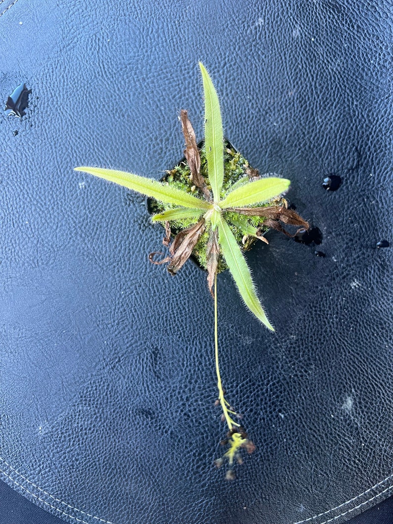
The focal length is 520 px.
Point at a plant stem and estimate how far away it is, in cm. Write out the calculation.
Position in the image: (217, 369)
Edges: (216, 273), (230, 428)
Size in pixels = √((230 - 216)² + (428 - 273)²) = 156 px
True size ≈ 7.6 cm
Distance from the camera = focal length × true size / size in pixels = 520 × 7.6 / 156 = 25.3 cm
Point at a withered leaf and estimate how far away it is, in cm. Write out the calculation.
Position in the image: (193, 155)
Edges: (181, 110), (208, 201)
Size in pixels = √((208 - 181)² + (201 - 110)²) = 95 px
True size ≈ 5.0 cm
Distance from the camera = focal length × true size / size in pixels = 520 × 5.0 / 95 = 27.4 cm
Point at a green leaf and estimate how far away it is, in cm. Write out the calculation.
Position in the image: (213, 135)
Edges: (200, 62), (218, 201)
Size in pixels = √((218 - 200)² + (201 - 62)²) = 140 px
True size ≈ 7.0 cm
Distance from the camera = focal length × true size / size in pixels = 520 × 7.0 / 140 = 26.0 cm
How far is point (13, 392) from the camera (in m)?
0.354
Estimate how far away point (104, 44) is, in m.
0.335
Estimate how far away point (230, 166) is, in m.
0.310
